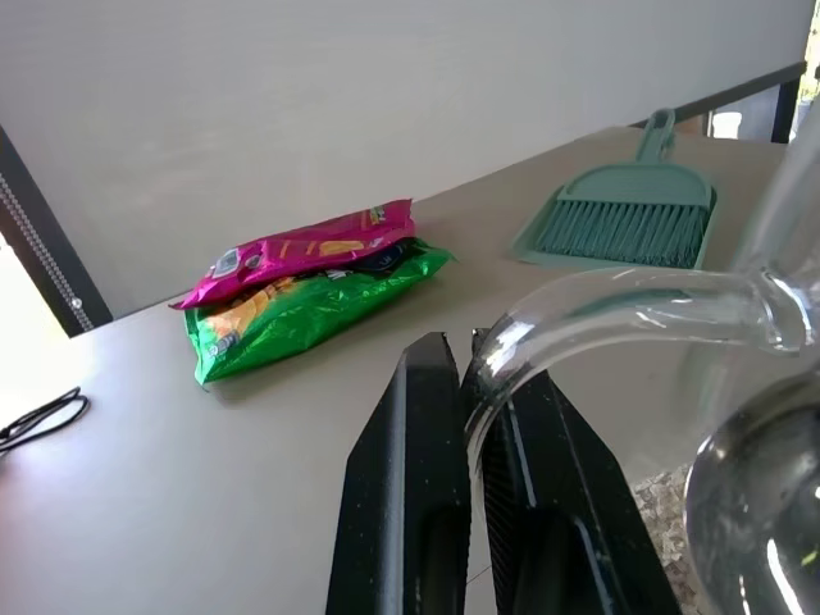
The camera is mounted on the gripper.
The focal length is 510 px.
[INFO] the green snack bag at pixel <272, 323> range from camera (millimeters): 346
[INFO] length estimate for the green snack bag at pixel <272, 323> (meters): 0.19
